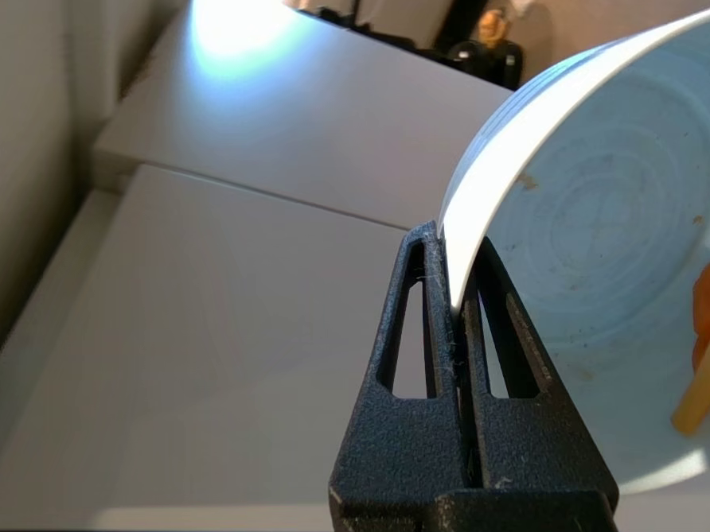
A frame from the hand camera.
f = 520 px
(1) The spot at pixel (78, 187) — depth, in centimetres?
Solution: about 44.9 centimetres
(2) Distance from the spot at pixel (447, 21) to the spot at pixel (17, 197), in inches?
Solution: about 80.7 inches
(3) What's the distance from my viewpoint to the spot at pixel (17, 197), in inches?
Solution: about 13.5 inches
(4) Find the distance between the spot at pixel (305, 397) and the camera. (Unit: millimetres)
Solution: about 323 millimetres
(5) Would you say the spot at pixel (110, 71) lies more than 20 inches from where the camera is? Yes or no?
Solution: no
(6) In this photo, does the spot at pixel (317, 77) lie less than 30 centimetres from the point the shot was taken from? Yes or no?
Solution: no
